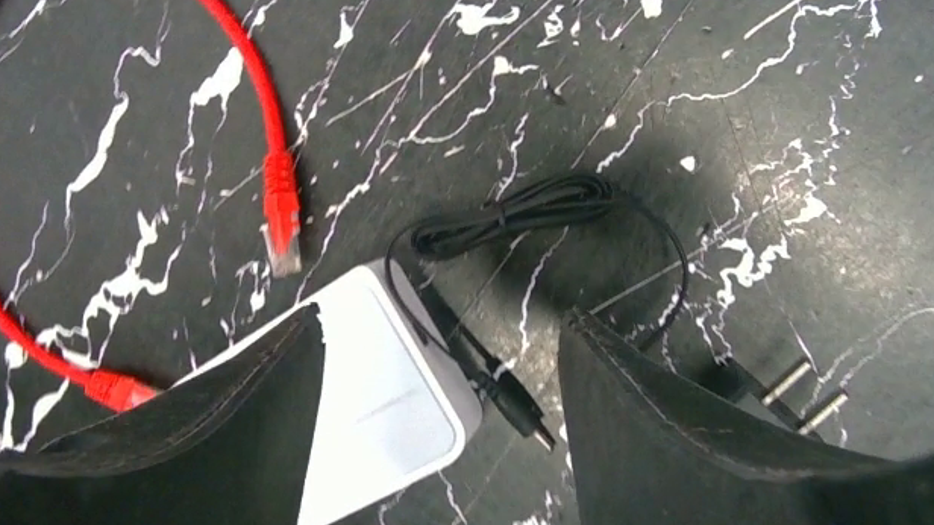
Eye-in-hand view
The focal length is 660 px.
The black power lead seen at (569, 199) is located 7.8 cm from the end effector's fingertips.
